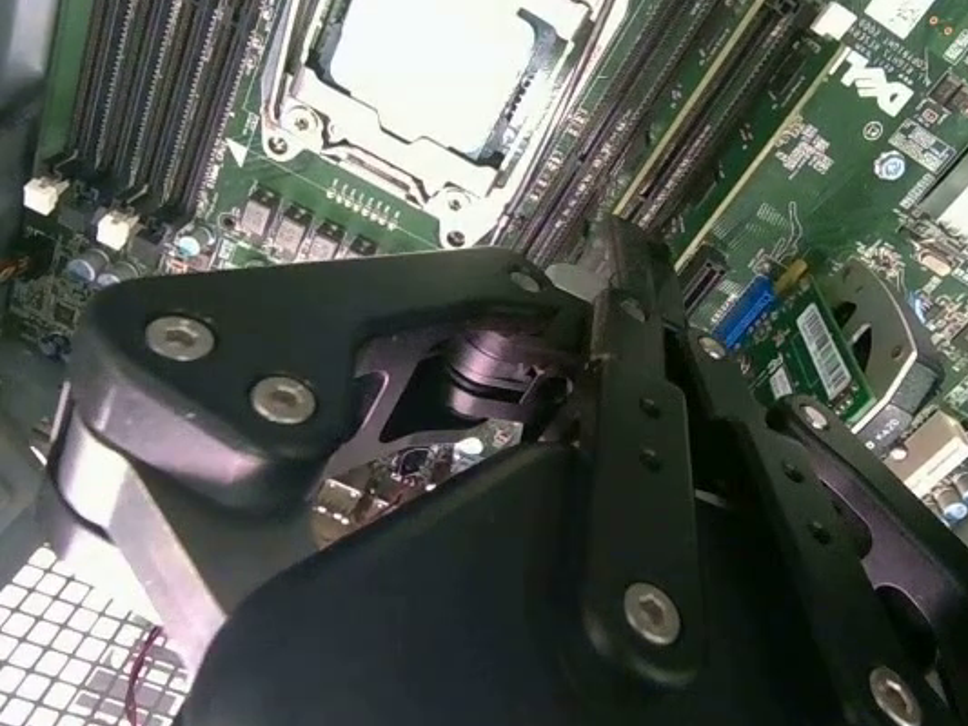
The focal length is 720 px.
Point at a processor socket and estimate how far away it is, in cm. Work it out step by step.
Position in the image: (449, 19)
Edge pixels: (286, 10), (580, 92)
Apparent size = sqrt((580 - 286)**2 + (92 - 10)**2) = 305 px
Real size ~ 7.7 cm
Depth = focal length * real size / apparent size = 720 * 7.7 / 305 = 18.2 cm
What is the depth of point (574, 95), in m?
0.189
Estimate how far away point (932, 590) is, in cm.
9.9
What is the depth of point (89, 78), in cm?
19.1
